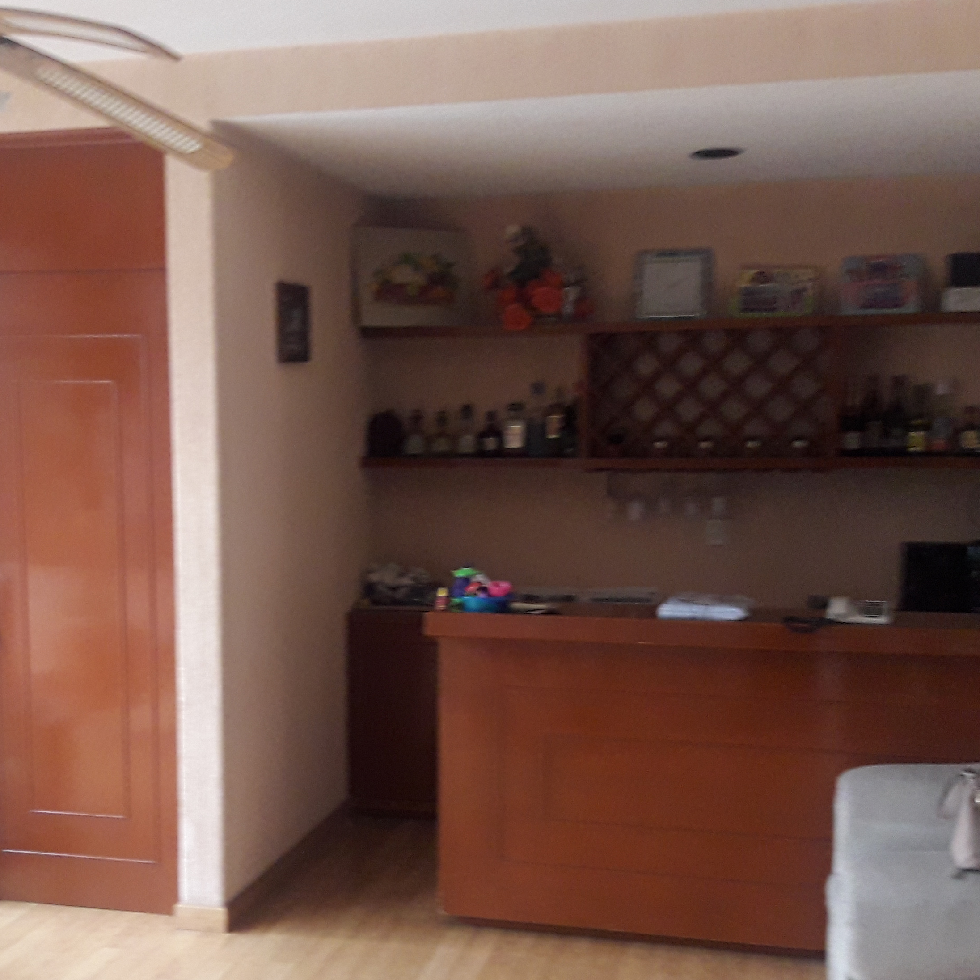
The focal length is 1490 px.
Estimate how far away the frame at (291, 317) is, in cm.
521.2
